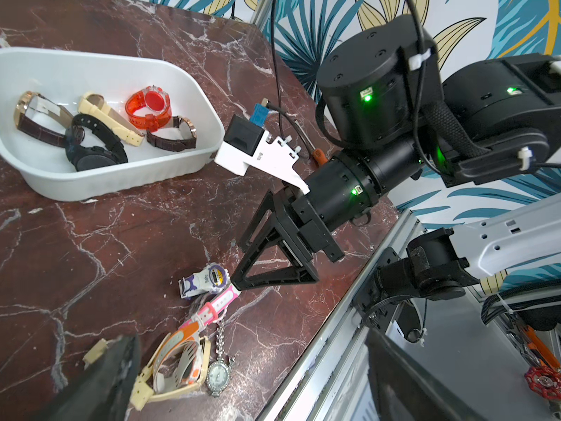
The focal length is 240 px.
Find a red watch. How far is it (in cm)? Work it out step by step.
Position in the image: (151, 97)
Edges: (129, 120), (169, 99)
Apparent size = √((169 - 129)² + (120 - 99)²) = 45 px
Actual size ≈ 6.9 cm
Depth = focal length × actual size / apparent size = 240 × 6.9 / 45 = 36.8 cm
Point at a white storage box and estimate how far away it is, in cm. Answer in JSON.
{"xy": [8, 72], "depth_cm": 25.1}
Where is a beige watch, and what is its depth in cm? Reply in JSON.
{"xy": [93, 106], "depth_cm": 29.5}
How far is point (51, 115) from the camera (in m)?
0.294
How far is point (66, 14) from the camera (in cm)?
39.4
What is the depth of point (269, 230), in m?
0.199
